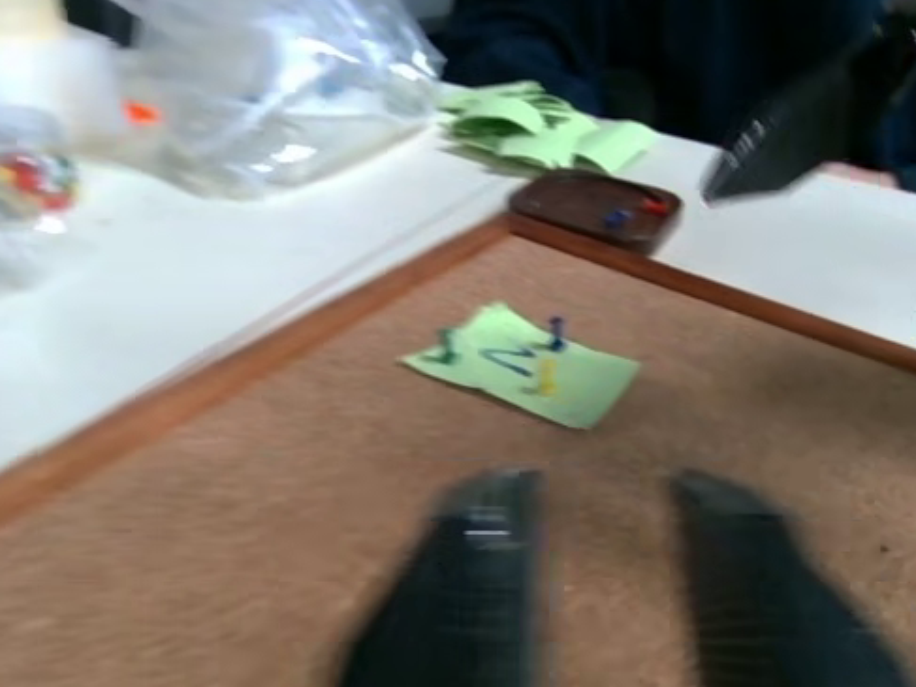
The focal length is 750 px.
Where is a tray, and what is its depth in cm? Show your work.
Location: (597, 207)
Edges: (525, 184), (672, 229)
Span in pixels = √((672 − 525)² + (229 − 184)²) = 154 px
Physical span ≈ 9.3 cm
Distance = focal length × physical span ÷ span in pixels = 750 × 9.3 ÷ 154 = 45.3 cm
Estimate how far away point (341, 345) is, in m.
0.284
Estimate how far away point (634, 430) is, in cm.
25.8
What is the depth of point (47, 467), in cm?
21.4
